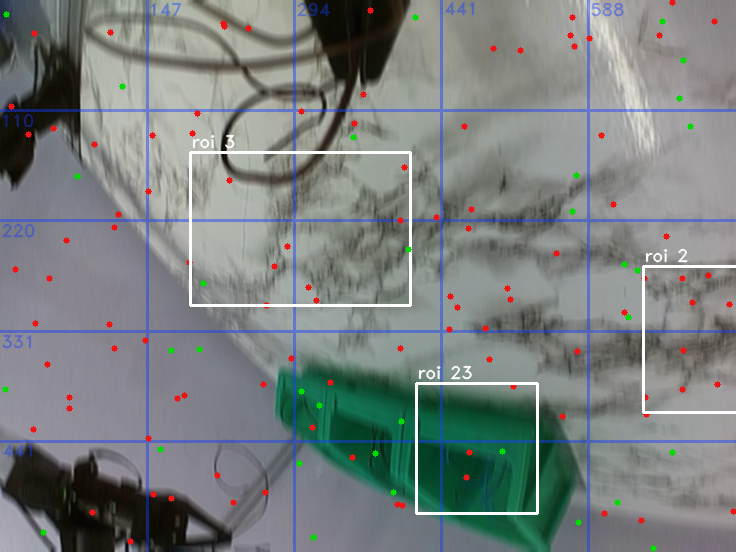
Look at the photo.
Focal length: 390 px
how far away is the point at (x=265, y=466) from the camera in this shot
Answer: 76.2 centimeters
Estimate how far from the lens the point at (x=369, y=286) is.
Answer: 27.8 centimeters
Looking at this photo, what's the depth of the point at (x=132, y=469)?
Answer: 59.0 centimeters
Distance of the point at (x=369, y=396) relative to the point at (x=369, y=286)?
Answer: 14.3 centimeters
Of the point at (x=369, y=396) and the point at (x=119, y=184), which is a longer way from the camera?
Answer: the point at (x=119, y=184)
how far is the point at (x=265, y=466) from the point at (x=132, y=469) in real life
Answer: 29.0 centimeters
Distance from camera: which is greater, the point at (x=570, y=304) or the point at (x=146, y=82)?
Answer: the point at (x=146, y=82)
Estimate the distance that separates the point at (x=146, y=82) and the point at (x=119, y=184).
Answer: 29.9 centimeters
